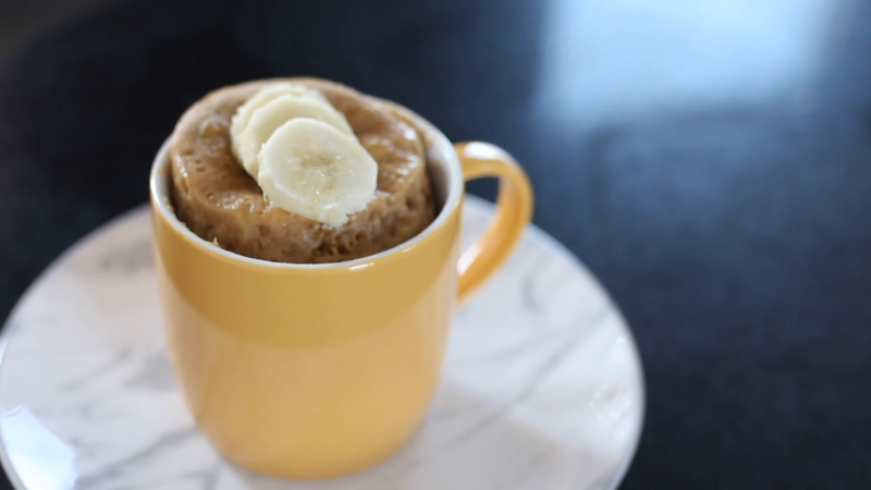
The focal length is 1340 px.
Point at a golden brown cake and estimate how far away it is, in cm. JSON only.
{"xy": [274, 227], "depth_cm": 33.9}
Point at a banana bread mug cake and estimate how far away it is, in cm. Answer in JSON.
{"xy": [317, 268], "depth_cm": 33.3}
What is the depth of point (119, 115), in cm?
56.5
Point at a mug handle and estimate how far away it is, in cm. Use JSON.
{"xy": [504, 215], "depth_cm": 42.7}
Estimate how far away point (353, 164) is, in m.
0.350
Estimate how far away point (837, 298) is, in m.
0.497
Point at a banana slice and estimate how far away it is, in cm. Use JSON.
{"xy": [317, 171], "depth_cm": 34.5}
